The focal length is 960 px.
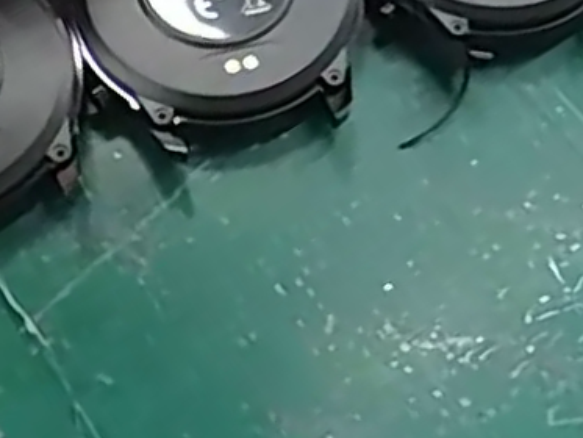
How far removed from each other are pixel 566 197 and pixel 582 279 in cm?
1.3

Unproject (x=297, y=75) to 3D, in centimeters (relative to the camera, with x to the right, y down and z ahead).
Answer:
(0.1, -2.1, 14.3)

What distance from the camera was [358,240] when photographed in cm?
14.3

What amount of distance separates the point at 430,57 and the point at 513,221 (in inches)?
1.13

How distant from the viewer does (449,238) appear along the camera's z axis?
0.473 ft

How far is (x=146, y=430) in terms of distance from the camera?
132mm

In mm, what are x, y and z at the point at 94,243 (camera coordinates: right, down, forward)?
(-29, 3, 141)

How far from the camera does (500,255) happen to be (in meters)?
0.144

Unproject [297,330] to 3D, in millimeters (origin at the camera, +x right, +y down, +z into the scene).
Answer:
(1, 16, 138)

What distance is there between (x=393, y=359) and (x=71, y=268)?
0.048m

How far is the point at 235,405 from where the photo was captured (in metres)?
0.133

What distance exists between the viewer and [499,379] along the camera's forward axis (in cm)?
13.7

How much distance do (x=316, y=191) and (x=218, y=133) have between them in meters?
0.018

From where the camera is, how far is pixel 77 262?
0.458 feet

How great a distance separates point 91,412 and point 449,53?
0.075 m

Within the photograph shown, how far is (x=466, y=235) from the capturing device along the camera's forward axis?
14.5cm

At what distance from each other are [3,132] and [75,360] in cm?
3.4

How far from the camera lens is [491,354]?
0.138 metres
